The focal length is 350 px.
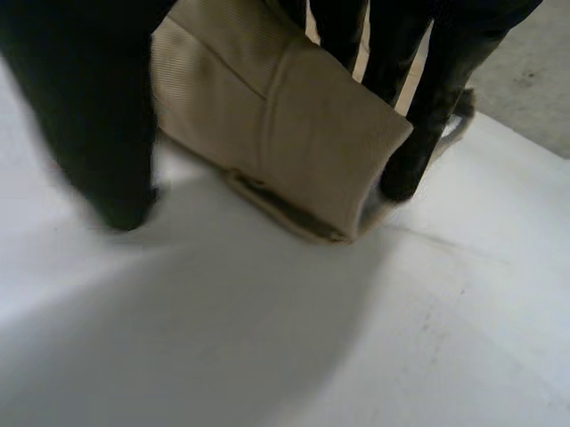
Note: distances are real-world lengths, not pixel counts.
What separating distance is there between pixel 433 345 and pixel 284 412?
6.2cm

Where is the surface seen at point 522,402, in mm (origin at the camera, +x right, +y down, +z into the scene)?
(81, 65, 117)

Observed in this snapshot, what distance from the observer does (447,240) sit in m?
0.18

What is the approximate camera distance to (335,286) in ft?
0.42

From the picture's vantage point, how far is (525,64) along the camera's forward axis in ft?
1.73

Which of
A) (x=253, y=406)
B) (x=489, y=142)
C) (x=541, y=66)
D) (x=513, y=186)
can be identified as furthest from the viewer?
(x=541, y=66)

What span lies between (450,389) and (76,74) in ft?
0.43

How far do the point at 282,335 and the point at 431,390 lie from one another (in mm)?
50

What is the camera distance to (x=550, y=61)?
20.08 inches

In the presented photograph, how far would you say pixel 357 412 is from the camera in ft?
0.31

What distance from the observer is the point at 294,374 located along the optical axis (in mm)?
98

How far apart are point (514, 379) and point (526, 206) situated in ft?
0.64

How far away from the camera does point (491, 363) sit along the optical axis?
0.414 feet

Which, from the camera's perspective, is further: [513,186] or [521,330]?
[513,186]

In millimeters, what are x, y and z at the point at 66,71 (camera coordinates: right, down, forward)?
(-39, -25, 62)

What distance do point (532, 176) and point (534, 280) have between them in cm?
22.3

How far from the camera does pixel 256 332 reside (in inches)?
4.12

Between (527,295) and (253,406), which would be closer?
(253,406)

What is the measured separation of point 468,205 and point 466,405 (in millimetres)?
152

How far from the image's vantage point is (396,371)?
109 millimetres

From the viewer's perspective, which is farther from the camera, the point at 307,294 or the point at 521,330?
the point at 521,330

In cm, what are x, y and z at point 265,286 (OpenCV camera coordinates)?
(-0.5, 2.5, 11.8)

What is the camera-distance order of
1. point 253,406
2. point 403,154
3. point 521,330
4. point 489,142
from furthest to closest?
1. point 489,142
2. point 521,330
3. point 403,154
4. point 253,406
